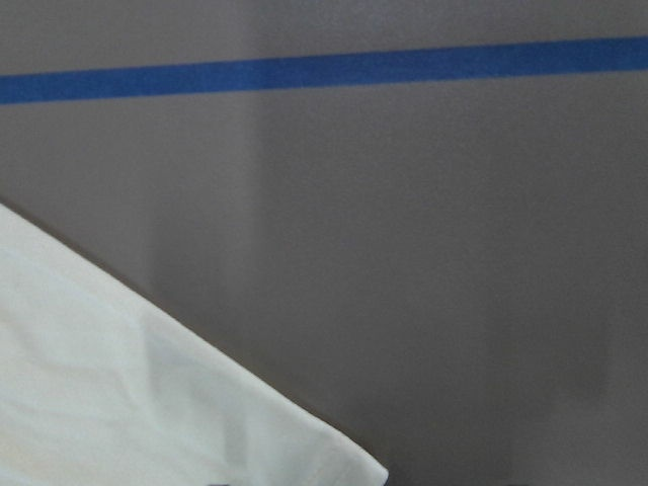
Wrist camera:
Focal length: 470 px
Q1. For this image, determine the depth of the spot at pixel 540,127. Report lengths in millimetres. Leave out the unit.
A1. 149

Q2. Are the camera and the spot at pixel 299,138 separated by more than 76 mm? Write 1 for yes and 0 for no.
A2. 1

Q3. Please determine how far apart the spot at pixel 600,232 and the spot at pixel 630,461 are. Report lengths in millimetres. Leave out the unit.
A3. 77

